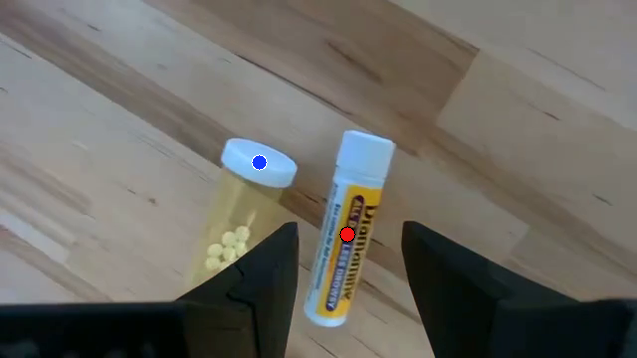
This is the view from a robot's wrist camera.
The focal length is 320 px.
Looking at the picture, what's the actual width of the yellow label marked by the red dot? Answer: Roughly 11 millimeters
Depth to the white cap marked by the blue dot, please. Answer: Roughly 117 millimeters
